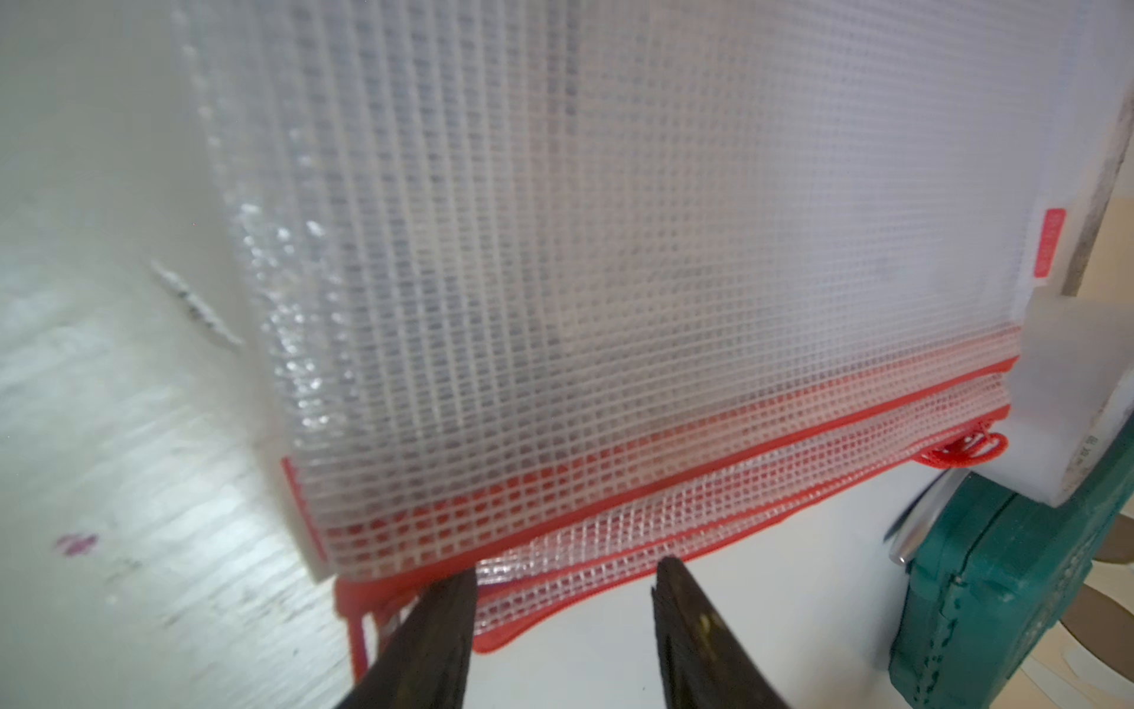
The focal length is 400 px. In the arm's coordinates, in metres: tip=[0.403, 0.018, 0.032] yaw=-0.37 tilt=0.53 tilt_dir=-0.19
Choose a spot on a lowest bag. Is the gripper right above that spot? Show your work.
Lowest bag: at (613, 571)
Going straight down, the gripper lands at: (551, 553)
Offset right in the image ≈ 0.019 m
Offset up in the image ≈ -0.016 m
Image right, in the arm's axes = (cos(yaw), sin(yaw)) = (cos(-0.37), sin(-0.37)) = (0.932, -0.362)
Image up, in the arm's axes = (-sin(yaw), cos(yaw)) = (0.362, 0.932)
Move = offset right × image right + offset up × image up = 0.019 × (0.932, -0.362) + (-0.016) × (0.362, 0.932) = (0.012, -0.022) m
Target = tip + move = (0.403, 0.018) + (0.012, -0.022) = (0.415, -0.004) m
Length of the move = √(0.012² + (-0.022)²) = 0.025 m
Lined up (within 0.02 m)? 0.025 ≥ 0.02, so no
